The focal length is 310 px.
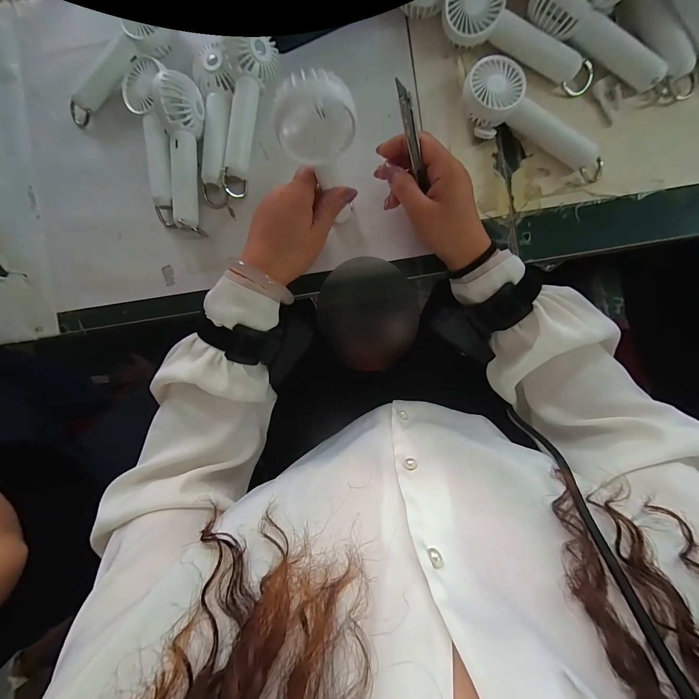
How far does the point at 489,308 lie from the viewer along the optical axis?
0.29m

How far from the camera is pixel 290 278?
0.29 meters

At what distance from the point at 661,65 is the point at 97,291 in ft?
2.08

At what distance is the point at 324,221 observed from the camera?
0.28m

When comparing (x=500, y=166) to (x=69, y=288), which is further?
(x=69, y=288)

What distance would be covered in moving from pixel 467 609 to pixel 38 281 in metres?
0.53

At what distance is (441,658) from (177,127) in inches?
18.12

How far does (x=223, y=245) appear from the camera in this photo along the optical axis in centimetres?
35.4

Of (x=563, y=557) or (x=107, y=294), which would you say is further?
(x=107, y=294)

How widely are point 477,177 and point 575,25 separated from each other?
0.15 m

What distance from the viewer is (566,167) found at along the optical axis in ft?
1.04

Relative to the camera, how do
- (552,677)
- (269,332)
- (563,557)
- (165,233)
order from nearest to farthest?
(552,677) < (563,557) < (269,332) < (165,233)

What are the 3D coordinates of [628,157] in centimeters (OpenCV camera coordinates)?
(28.8, -19.8, 31.6)

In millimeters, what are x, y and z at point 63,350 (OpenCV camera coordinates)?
(-826, 4, 885)

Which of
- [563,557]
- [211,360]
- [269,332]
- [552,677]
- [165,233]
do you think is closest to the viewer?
[552,677]

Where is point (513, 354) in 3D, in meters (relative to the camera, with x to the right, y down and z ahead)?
(0.163, 0.005, 0.306)

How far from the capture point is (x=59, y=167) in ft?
1.21

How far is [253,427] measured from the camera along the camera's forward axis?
327mm

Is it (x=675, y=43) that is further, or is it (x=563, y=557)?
(x=675, y=43)

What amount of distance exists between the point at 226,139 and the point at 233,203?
64 mm

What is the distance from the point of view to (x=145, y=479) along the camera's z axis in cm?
26.1

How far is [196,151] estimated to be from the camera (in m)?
0.33

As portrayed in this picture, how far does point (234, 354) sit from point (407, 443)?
174 millimetres
